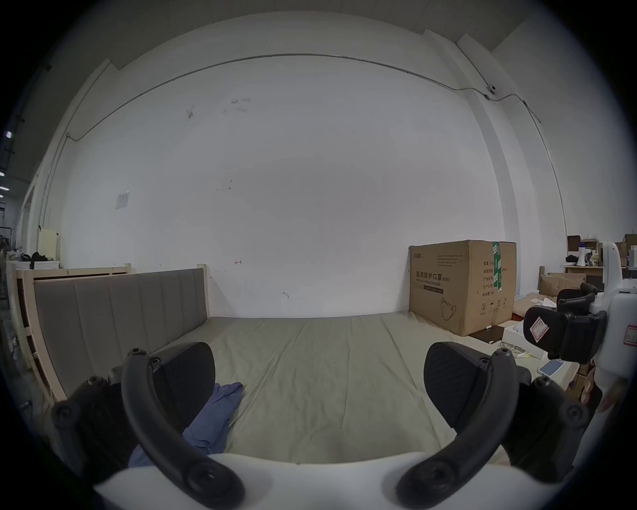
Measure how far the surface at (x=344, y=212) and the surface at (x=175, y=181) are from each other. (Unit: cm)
142 cm
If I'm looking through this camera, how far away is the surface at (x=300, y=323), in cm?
115 cm
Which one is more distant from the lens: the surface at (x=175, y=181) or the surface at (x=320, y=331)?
The surface at (x=175, y=181)
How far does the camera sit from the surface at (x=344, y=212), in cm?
130 cm
